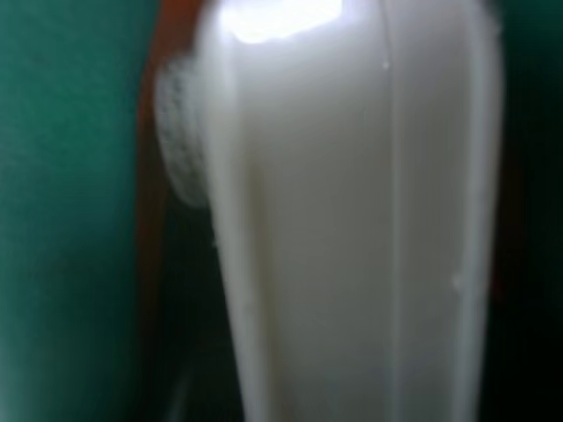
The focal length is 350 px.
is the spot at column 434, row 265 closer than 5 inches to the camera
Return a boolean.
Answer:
True
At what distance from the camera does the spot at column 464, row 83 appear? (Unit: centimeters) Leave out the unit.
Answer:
7.0
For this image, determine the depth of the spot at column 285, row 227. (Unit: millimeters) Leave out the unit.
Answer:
61
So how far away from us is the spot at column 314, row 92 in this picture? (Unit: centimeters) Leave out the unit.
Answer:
6.3
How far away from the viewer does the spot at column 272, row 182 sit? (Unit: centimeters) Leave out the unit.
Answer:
6.4
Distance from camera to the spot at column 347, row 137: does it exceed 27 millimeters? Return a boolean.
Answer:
True
